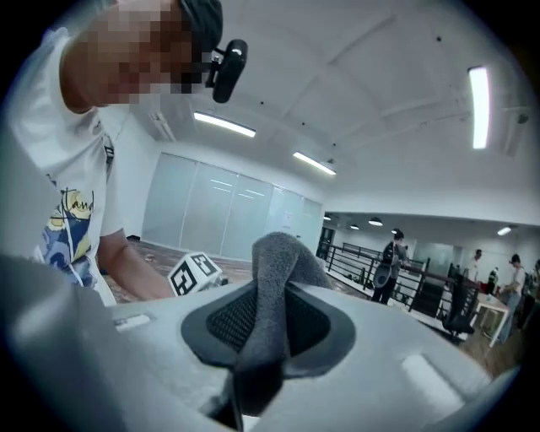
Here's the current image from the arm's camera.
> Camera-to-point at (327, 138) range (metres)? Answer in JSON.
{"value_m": 2.81}
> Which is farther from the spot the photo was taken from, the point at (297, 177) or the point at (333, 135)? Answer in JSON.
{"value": "point at (297, 177)"}
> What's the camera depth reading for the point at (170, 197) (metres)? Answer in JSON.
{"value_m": 2.63}
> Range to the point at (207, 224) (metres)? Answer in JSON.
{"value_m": 3.03}
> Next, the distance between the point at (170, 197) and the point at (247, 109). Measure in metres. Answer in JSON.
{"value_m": 2.78}
